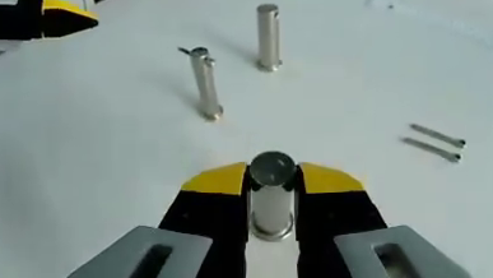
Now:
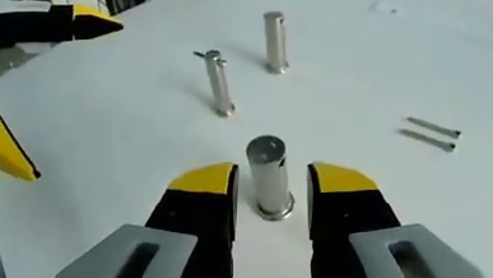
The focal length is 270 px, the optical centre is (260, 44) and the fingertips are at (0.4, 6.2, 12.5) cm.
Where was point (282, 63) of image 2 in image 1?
[274, 60]
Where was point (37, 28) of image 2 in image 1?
[4, 24]
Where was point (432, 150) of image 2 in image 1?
[437, 160]
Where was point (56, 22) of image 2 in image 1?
[25, 16]
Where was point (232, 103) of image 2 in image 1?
[220, 106]
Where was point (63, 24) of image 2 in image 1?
[32, 19]
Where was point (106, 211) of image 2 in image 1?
[88, 228]
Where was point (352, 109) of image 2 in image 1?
[351, 113]
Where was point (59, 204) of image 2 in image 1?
[38, 220]
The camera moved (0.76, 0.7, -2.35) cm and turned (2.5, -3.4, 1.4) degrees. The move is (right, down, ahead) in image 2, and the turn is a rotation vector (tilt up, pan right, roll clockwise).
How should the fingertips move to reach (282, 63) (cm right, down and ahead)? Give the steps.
In image 1: (274, 60)
Lens distortion: small
Without the rotation = (274, 60) rotated by (-2.5, 3.4, -1.4) degrees = (291, 71)
Parallax in x = 291 - 282 = 9 px, too small to triangulate
Depth by eye ≈ 28.6 cm
Right of the camera = (x - centre x) × depth / focal length = (282 - 260) × 28.6 / 270 = 2.3 cm
Down from the camera = (y - centre y) × depth / focal length = (63 - 44) × 28.6 / 270 = 2.0 cm
From the fingertips = (right, down, depth) - fingertips = (2.3, 2.0, 28.6) - (0.4, 6.2, 12.5) = (1.9, -4.2, 16.1) cm
If I closed now, would that point be between the fingertips? no
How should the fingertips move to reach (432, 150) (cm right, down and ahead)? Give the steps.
In image 1: (437, 160)
Lens distortion: too large to triangulate
Depth by eye ≈ 17.0 cm
Right of the camera ≈ 13.7 cm
Down from the camera ≈ 8.4 cm
From the fingertips = (right, down, depth) - fingertips = (13.7, 8.4, 17.0) - (0.4, 6.2, 12.5) = (13.3, 2.2, 4.5) cm
If I closed now, would that point be between the fingertips? no
